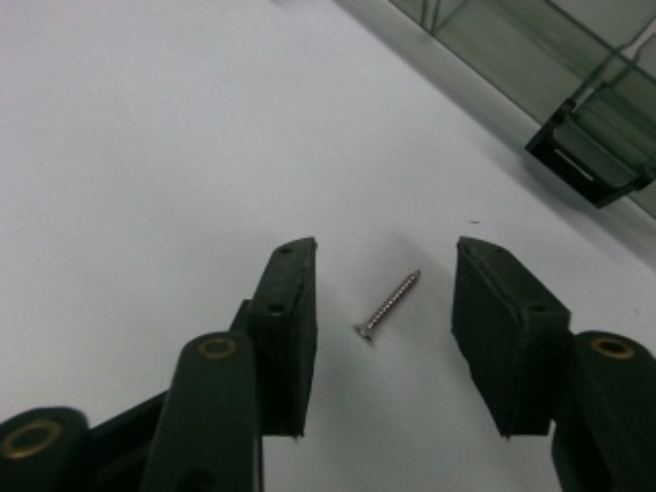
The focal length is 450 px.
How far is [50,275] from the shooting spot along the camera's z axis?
0.445 ft

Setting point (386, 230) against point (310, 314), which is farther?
point (386, 230)

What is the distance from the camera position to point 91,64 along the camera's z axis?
14.5cm

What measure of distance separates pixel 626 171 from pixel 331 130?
0.255ft

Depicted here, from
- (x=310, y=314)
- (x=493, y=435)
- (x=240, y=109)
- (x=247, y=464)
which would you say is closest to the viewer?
(x=247, y=464)

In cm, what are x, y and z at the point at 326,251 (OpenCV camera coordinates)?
(0.0, 0.1, 12.8)

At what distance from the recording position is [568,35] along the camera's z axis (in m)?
0.09

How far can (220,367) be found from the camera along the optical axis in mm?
65

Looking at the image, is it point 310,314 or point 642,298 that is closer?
point 310,314

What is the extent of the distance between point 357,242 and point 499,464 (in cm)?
7.0

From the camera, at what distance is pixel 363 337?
123 mm

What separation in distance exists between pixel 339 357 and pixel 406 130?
6.9 centimetres

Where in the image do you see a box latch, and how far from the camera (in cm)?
[599, 154], 10.0 cm

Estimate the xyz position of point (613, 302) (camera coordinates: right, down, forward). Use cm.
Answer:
(7.8, 1.5, 11.7)

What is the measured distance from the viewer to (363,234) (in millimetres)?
127

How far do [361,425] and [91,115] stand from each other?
0.12 m

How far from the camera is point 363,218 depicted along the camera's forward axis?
12.8cm

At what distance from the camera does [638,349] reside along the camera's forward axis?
0.06m
